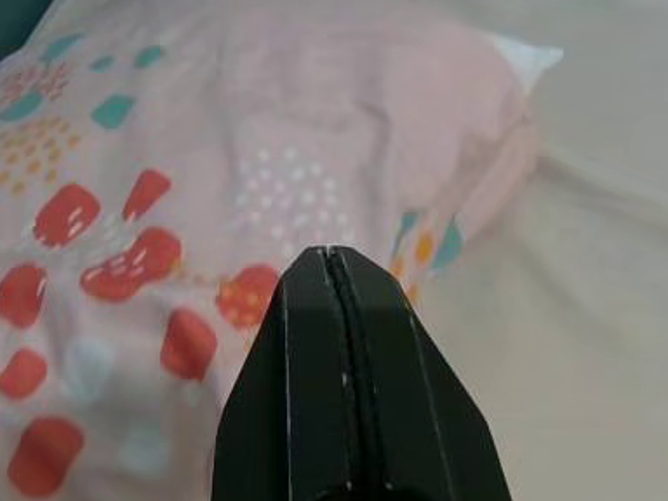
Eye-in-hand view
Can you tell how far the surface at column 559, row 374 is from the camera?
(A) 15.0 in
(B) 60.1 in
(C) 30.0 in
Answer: (A)
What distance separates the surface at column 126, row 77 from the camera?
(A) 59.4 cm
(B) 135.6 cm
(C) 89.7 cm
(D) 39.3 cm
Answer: (D)
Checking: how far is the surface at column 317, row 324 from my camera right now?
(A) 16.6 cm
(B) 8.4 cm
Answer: (B)
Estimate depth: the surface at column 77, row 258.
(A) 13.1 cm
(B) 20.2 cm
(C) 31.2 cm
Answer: (C)
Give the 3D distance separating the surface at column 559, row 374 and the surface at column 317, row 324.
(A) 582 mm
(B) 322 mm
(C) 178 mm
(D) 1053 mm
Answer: (B)
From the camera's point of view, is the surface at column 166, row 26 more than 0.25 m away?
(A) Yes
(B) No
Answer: (A)
